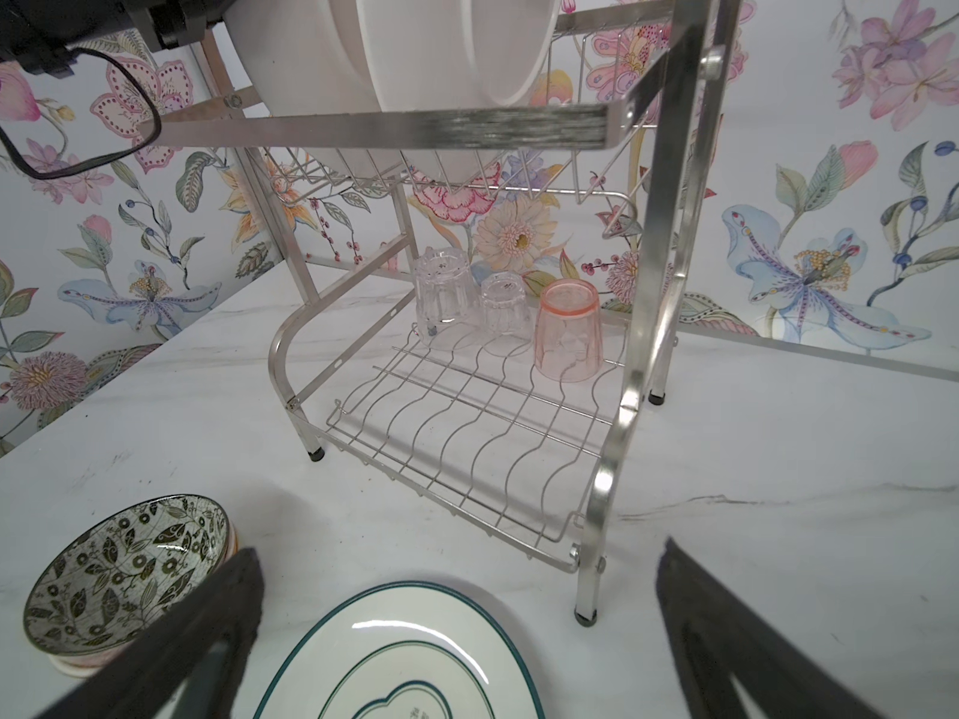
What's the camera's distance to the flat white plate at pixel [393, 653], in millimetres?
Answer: 306 mm.
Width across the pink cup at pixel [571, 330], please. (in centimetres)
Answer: 6.3 cm.
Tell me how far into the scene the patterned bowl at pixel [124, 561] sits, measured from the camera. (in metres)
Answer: 0.322 m.
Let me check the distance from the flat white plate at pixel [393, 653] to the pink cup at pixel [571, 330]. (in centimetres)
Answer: 29.1 cm.
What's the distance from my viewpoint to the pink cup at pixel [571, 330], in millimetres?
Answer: 382 mm.
